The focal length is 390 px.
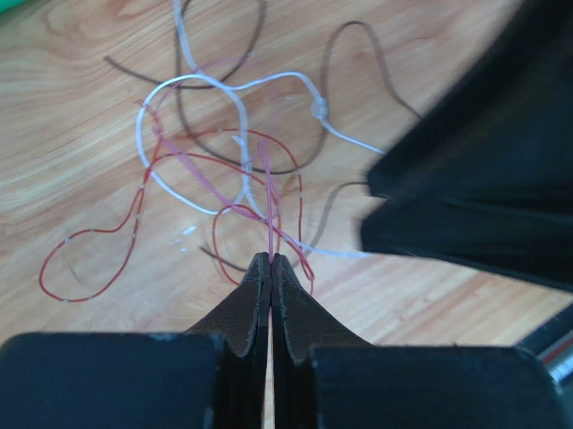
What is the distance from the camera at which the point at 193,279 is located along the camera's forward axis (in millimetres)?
261

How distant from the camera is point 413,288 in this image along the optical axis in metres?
0.298

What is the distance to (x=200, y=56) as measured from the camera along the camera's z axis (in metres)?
0.261

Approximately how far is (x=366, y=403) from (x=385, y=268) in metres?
0.272

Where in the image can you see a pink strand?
(270, 201)

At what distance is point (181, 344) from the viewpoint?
3.2 centimetres

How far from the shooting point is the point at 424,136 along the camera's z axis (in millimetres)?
150

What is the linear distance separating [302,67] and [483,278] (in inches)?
8.49

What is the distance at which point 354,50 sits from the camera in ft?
0.934

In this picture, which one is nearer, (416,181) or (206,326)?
(206,326)

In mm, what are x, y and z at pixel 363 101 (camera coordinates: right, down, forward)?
(56, -83, 287)

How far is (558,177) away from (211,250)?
204 mm

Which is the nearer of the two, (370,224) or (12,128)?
(370,224)

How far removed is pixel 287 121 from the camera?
10.80 inches

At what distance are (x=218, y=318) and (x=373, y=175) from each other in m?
0.104

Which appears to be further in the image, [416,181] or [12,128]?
[12,128]

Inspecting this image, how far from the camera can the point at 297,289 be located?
10.4 centimetres

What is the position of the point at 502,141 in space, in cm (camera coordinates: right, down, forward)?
(5.7, -1.9, 10.4)
